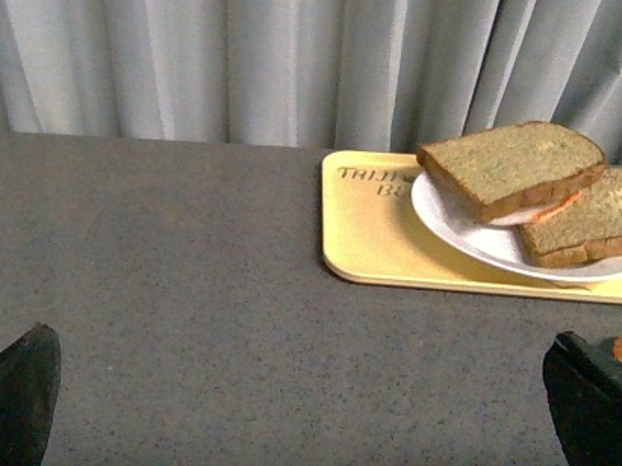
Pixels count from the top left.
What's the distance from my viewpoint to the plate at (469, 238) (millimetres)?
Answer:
557 mm.
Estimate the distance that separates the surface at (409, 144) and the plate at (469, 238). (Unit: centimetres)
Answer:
The distance is about 23.7 cm.
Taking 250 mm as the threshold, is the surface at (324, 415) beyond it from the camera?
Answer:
yes
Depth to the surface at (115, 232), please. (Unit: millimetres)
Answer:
551 mm, roughly.
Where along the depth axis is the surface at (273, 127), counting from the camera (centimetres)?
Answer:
Somewhere near 70.4 cm.
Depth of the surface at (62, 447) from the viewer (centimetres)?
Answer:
34.8 cm from the camera.
